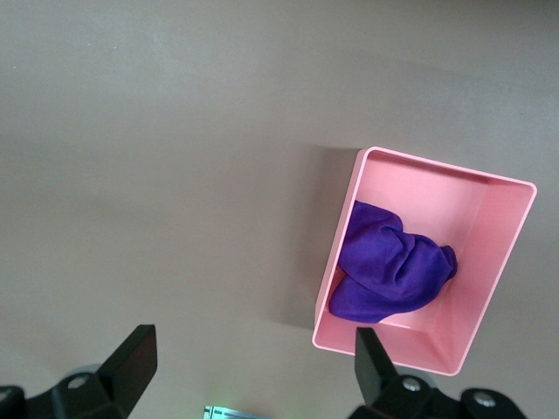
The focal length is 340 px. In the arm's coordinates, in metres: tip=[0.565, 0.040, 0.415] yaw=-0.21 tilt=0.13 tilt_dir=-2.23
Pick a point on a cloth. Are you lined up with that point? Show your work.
Cloth: at (396, 270)
Spot straight below the gripper: (286, 188)
Error right in the image ≈ 0.184 m
Error up in the image ≈ -0.129 m
Image right, in the arm's axes = (cos(yaw), sin(yaw)) = (cos(-0.21), sin(-0.21)) = (0.978, -0.208)
Image up, in the arm's axes = (-sin(yaw), cos(yaw)) = (0.208, 0.978)
Move = error right × image right + error up × image up = 0.184 × (0.978, -0.208) + (-0.129) × (0.208, 0.978) = (0.153, -0.164) m
Target = tip + move = (0.565, 0.040) + (0.153, -0.164) = (0.718, -0.124) m
Distance to move = √(0.153² + (-0.164)²) = 0.224 m
Lined up (within 0.02 m)? 0.224 ≥ 0.02, so no
